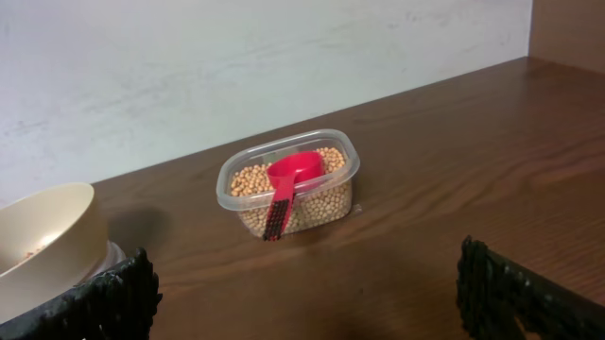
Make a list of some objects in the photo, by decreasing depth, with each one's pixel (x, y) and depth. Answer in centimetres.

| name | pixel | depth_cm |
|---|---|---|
| cream bowl | [52, 239] | 37.4 |
| red measuring scoop | [284, 175] | 34.9 |
| clear plastic container | [326, 198] | 32.3 |

